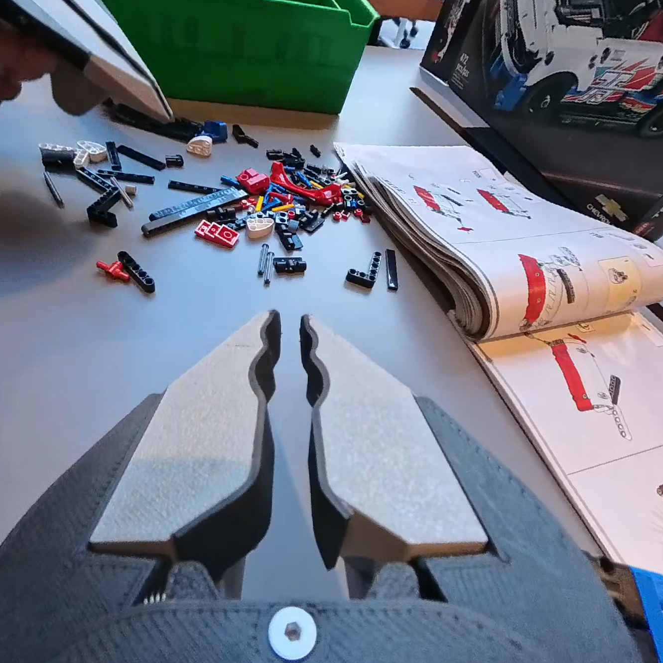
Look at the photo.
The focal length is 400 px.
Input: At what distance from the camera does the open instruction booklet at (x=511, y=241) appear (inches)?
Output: 13.7 inches.
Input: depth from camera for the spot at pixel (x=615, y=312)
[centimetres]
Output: 36.1 centimetres.
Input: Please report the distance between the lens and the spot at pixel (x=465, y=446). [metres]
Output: 0.085 metres.
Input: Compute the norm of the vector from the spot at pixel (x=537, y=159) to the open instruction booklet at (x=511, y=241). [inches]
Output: 10.7 inches.
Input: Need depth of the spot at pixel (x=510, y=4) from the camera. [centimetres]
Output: 56.8 centimetres.
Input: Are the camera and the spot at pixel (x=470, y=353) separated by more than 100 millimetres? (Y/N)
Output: Y.
